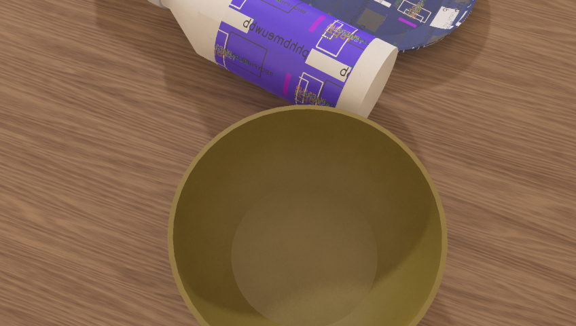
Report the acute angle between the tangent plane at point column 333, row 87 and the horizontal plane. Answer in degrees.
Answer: About 47°
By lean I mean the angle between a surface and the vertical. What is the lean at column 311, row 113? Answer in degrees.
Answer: About 2°
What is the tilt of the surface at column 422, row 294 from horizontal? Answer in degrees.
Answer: About 79°
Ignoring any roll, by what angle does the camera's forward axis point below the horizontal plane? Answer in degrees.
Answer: About 66°
